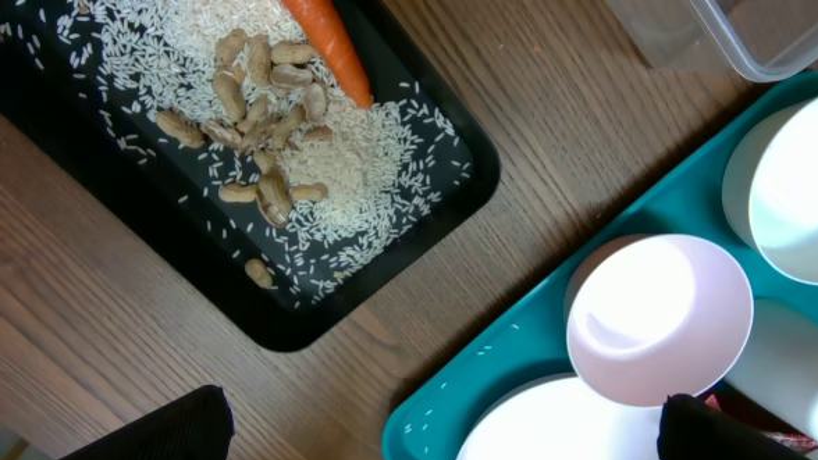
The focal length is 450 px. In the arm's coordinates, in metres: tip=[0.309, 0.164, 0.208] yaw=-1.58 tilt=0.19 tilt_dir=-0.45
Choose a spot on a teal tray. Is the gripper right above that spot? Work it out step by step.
Teal tray: at (518, 353)
Going straight down, the gripper lands at: (418, 213)
Gap right in the picture ≈ 0.072 m
Gap up in the picture ≈ -0.107 m
Picture right, in the arm's axes = (cos(yaw), sin(yaw)) = (cos(-1.58), sin(-1.58)) = (-0.009, -1.000)
Picture up, in the arm's axes = (-sin(yaw), cos(yaw)) = (1.000, -0.009)
Move = gap right × picture right + gap up × picture up = 0.072 × (-0.009, -1.000) + (-0.107) × (1.000, -0.009) = (-0.108, -0.071) m
Goal = tip + move = (0.309, 0.164) + (-0.108, -0.071) = (0.201, 0.093) m
Distance to move = √((-0.108)² + (-0.071)²) = 0.129 m
Lined up (within 0.02 m)? 0.129 ≥ 0.02, so no
